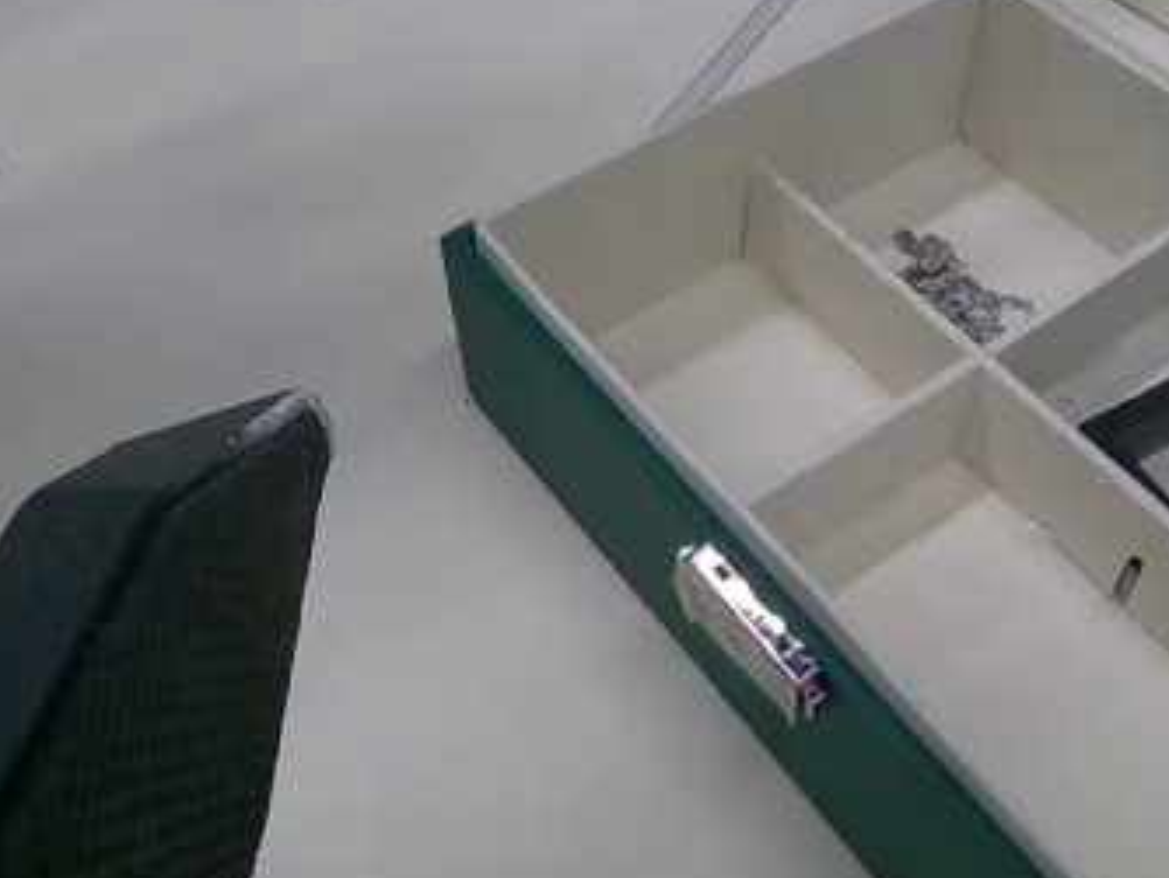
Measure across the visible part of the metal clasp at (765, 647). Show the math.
Real size ≈ 3.6 cm
Endpoints: (677, 559), (820, 702)
Size in the image = √((820 - 677)² + (702 - 559)²) = 202 px
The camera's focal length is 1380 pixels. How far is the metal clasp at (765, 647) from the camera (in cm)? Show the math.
Distance from the camera = focal length × real size / size in the image = 1380 × 3.6 / 202 = 24.6 cm
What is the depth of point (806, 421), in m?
0.33
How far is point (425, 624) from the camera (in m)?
0.30
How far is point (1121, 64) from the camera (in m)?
0.34
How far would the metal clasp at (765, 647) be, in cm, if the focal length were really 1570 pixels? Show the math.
Distance from the camera = focal length × real size / size in the image = 1570 × 3.6 / 202 = 28.0 cm
